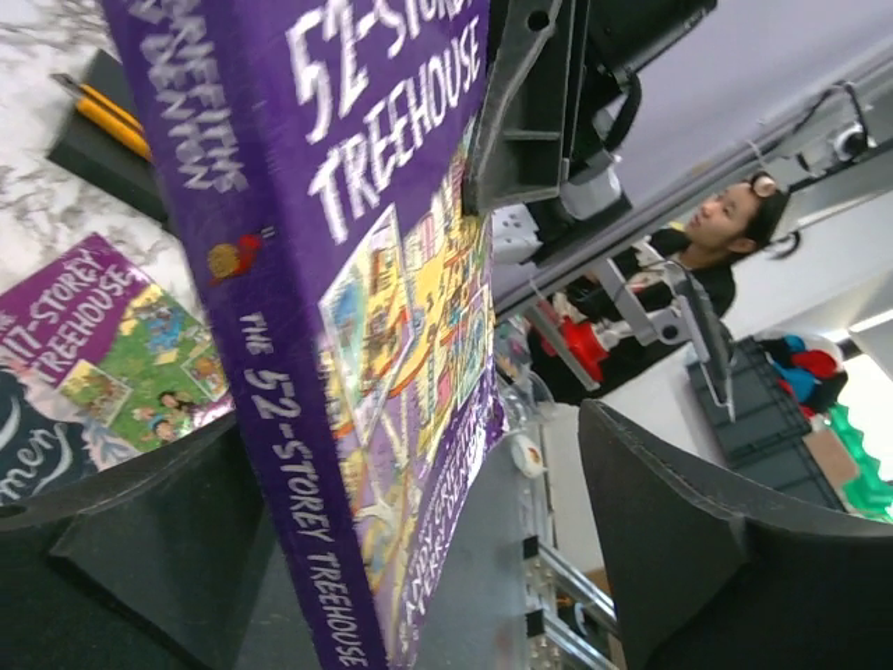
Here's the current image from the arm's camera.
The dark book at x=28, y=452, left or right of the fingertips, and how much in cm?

left: 23.0 cm

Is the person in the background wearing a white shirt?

No, the person's top is dark.

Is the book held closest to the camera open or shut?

The book is shut.

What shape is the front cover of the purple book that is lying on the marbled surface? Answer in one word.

Rectangular

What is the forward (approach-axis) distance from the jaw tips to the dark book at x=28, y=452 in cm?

about 6.6 cm

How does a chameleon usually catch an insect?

It shoots out its long, sticky tongue to grab the insect.

